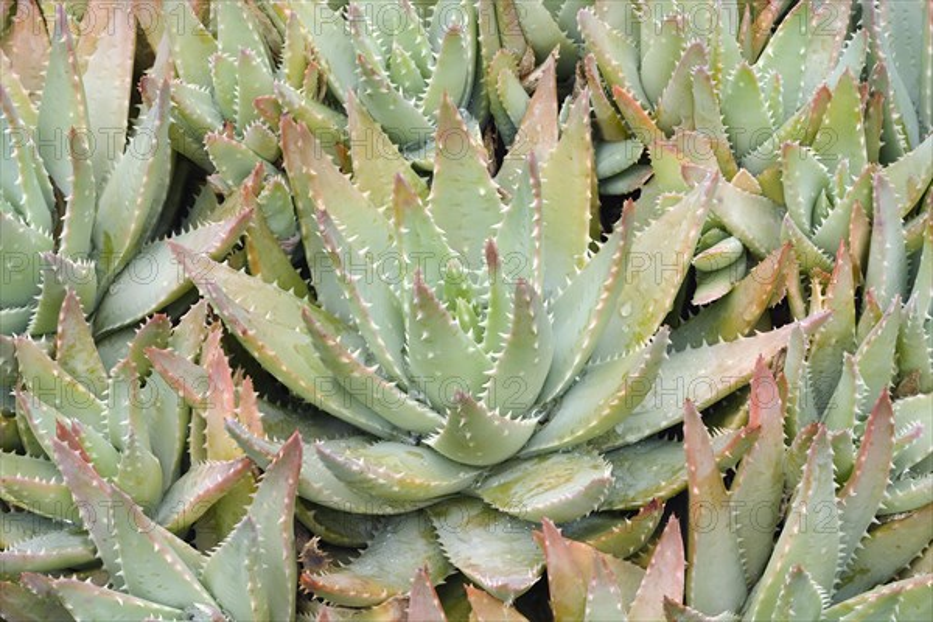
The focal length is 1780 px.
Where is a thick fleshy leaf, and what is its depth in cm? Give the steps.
Position in the image: (271, 336)
Edge pixels: (174, 246), (386, 436)
Apparent size = sqrt((386 - 174)^2 + (436 - 246)^2) = 285 px
Physical size ≈ 13.1 cm
Distance from the camera = focal length * physical size / apparent size = 1780 * 13.1 / 285 = 81.8 cm
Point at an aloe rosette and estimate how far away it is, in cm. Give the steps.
Position in the image: (479, 353)
Edge pixels: (255, 353), (820, 321)
Apparent size = sqrt((820 - 255)^2 + (353 - 321)^2) = 566 px
Physical size ≈ 25.8 cm
Distance from the camera = focal length * physical size / apparent size = 1780 * 25.8 / 566 = 81.1 cm
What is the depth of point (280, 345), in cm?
82.0
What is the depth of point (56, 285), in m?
0.86
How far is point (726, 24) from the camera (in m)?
0.93
